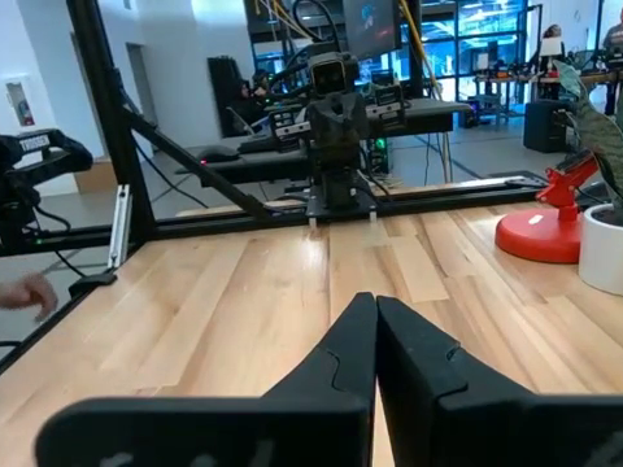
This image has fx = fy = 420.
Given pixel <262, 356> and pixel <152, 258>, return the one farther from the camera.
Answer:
pixel <152, 258>
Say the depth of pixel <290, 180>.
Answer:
about 1109 millimetres
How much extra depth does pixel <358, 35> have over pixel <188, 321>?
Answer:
about 706 millimetres
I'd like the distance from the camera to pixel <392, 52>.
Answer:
about 1032 millimetres
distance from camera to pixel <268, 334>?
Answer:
about 452 millimetres
